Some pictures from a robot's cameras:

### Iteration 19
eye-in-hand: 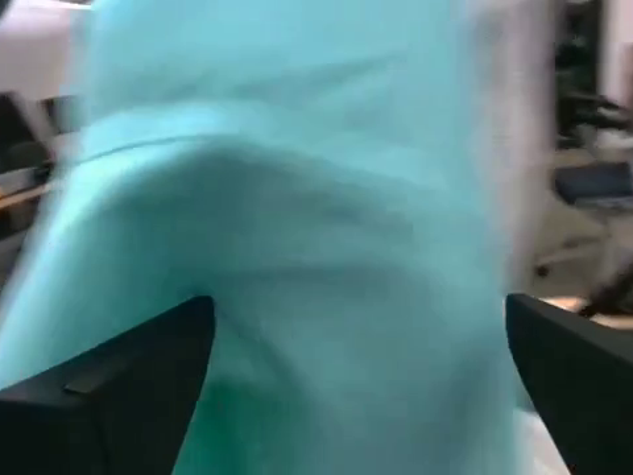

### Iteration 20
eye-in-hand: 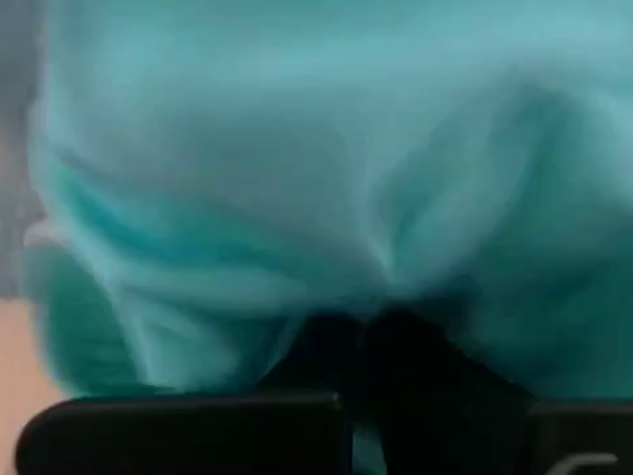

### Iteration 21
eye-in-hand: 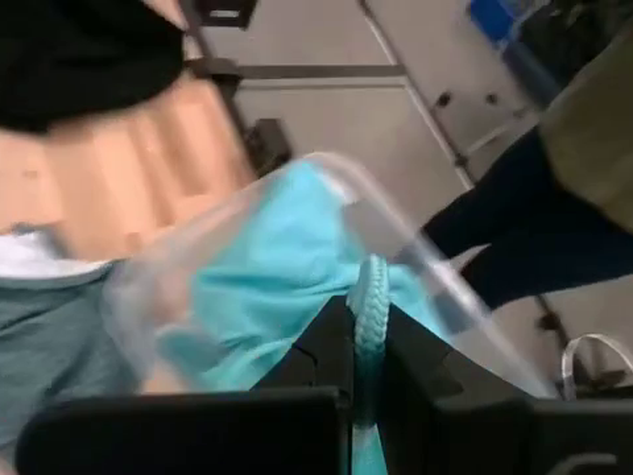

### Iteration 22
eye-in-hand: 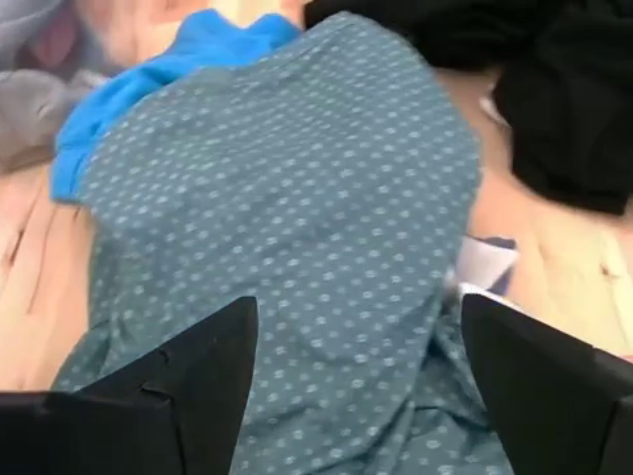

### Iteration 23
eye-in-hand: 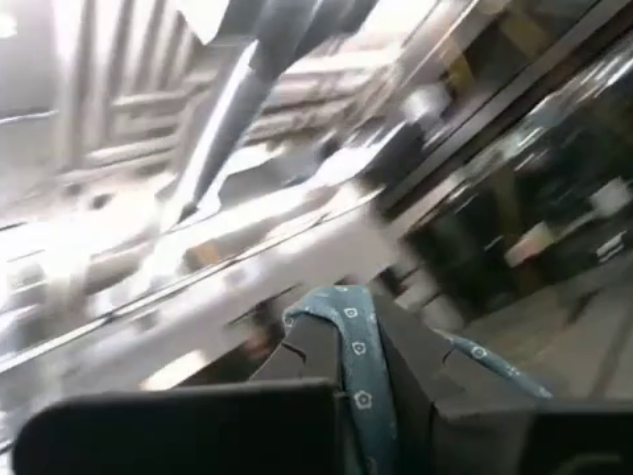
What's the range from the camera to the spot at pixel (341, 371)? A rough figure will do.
66 millimetres.
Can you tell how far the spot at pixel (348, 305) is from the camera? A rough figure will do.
95 millimetres.
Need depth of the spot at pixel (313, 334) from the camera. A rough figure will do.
81 millimetres.
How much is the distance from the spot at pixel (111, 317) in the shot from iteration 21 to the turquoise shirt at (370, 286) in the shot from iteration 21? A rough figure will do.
274 millimetres.
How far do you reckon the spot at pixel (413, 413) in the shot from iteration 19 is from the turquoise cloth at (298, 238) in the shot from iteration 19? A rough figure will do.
55 millimetres.
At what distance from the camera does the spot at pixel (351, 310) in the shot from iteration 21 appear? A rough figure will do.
94 millimetres.
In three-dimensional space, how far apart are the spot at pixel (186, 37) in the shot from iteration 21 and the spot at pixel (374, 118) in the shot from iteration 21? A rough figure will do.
1618 millimetres.
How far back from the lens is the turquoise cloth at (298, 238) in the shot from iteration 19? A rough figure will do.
108 millimetres.
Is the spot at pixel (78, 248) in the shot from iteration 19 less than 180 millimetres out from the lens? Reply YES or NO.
YES.
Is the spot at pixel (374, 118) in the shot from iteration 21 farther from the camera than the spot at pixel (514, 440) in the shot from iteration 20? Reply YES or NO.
YES.
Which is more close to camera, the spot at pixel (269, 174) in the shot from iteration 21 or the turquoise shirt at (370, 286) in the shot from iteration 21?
The turquoise shirt at (370, 286) in the shot from iteration 21.
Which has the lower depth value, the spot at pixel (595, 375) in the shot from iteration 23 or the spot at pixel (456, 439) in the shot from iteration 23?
The spot at pixel (456, 439) in the shot from iteration 23.
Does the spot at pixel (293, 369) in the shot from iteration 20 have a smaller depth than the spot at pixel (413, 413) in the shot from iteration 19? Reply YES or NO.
YES.
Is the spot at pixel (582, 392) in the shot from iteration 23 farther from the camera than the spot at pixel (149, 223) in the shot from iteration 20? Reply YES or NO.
YES.
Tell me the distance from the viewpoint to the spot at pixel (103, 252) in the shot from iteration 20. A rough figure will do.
120 millimetres.
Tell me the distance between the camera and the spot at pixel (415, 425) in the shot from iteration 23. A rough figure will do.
65 millimetres.
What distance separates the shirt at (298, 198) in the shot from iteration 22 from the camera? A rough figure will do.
206 millimetres.
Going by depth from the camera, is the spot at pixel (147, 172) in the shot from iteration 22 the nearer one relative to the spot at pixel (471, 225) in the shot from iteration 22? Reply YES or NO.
YES.
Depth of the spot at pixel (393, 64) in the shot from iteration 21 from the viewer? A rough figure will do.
2302 millimetres.
